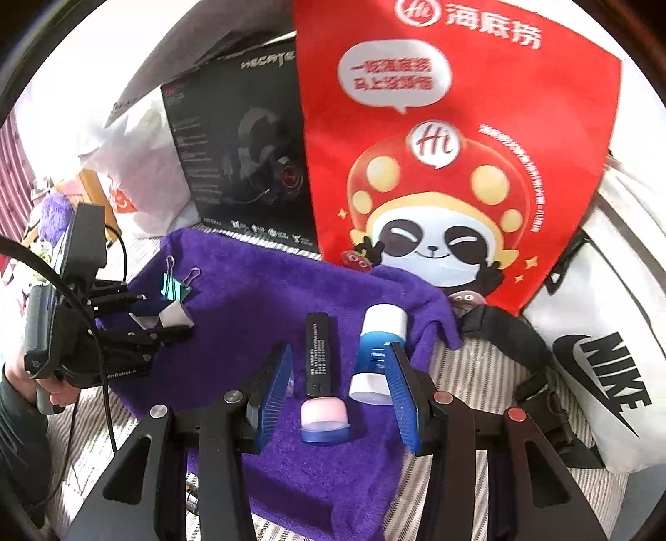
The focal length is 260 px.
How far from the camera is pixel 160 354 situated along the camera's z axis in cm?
21.3

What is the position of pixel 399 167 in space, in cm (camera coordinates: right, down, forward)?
(4.4, -8.4, 16.8)

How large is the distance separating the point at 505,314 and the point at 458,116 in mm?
175

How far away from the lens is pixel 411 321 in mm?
208

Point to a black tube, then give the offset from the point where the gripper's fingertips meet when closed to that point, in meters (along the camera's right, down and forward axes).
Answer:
(319, 354), offset (-0.017, 0.022, 0.074)

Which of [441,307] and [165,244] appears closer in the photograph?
[441,307]

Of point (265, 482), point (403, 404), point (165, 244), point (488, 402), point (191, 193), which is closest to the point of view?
point (403, 404)

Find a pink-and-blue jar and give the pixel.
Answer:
(325,418)

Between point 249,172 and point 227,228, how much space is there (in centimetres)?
11.5

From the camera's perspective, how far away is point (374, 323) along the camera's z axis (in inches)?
7.66

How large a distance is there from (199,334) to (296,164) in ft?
0.63

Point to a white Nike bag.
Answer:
(604, 366)

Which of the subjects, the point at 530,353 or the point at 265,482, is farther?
the point at 530,353

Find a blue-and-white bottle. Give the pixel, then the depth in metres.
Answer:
(377,354), 0.177 metres

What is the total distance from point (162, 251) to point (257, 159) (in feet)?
0.57

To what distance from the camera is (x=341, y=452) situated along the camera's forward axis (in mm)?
159

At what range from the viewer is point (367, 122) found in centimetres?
15.4

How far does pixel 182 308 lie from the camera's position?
22.1 cm

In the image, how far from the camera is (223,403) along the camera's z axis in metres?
0.07

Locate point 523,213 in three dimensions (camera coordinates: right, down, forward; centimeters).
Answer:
(13.4, -5.1, 14.6)

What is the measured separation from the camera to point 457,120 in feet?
0.42
